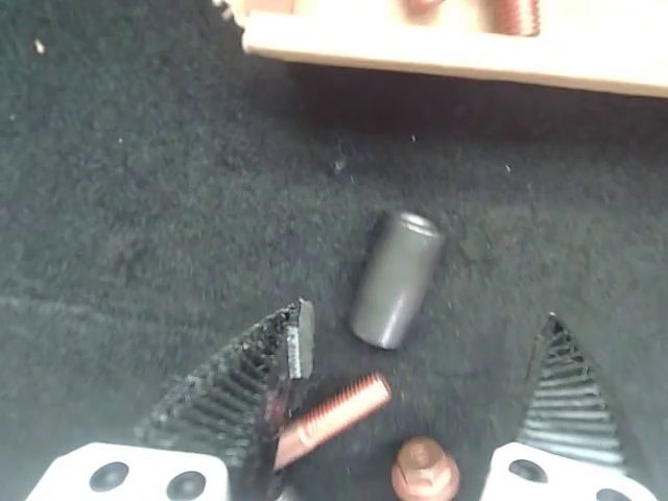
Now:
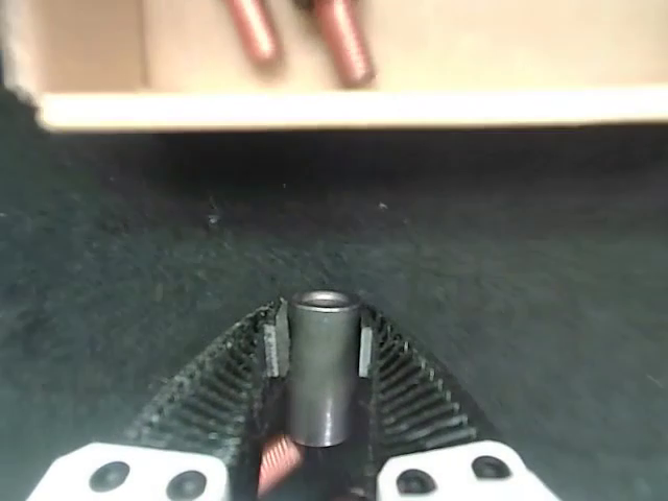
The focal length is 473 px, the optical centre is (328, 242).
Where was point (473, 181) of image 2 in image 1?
[600, 153]
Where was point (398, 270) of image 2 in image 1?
[512, 233]
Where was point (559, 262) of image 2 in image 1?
[667, 239]
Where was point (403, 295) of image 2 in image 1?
[512, 257]
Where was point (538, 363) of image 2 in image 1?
[629, 332]
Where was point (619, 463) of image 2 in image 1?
out of view
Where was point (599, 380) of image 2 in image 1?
out of view
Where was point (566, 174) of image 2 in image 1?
out of view
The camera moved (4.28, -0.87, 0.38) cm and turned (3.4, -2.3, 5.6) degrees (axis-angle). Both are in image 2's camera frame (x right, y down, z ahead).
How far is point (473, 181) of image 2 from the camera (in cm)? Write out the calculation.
Same point in image 1: (600, 153)
Lens distortion: small
Corrected for the turn = (600, 153) rotated by (-3.4, 2.3, -5.6) degrees = (614, 153)
Disparity in x = 614 − 473 = 141 px
Pixels from centre = 614 − 328 = 286 px
Depth = (focal length × move right − pixels from centre × move ahead) ÷ disparity = (473 × 4.28 − 286 × 0.38) ÷ 141 = (2024.44 − 108.68) ÷ 141 = 1915.76 ÷ 141 = 13.6 cm
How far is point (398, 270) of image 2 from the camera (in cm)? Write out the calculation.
Same point in image 1: (512, 233)
Lens distortion: small
Corrected for the turn = (512, 233) rotated by (-3.4, 2.3, -5.6) degrees = (534, 242)
Disparity in x = 534 − 398 = 136 px
Pixels from centre = 534 − 328 = 206 px
Depth = (focal length × move right − pixels from centre × move ahead) ÷ disparity = (473 × 4.28 − 206 × 0.38) ÷ 136 = (2024.44 − 78.28) ÷ 136 = 1946.16 ÷ 136 = 14.3 cm
